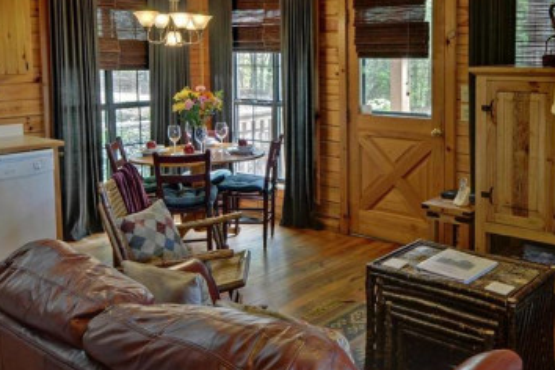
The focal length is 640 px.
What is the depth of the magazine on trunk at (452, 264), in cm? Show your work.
Opposite edges: (416, 266), (497, 262)
Physical size ≈ 36.9 cm
Size in pixels = √((497 - 416)² + (266 - 262)²) = 81 px
Depth = focal length × physical size / size in pixels = 640 × 36.9 / 81 = 291.6 cm
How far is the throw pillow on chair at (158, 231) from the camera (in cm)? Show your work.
Opposite edges: (154, 201), (182, 259)
Physical size ≈ 29.9 cm
Size in pixels = √((182 - 154)² + (259 - 201)²) = 64 px
Depth = focal length × physical size / size in pixels = 640 × 29.9 / 64 = 299.0 cm
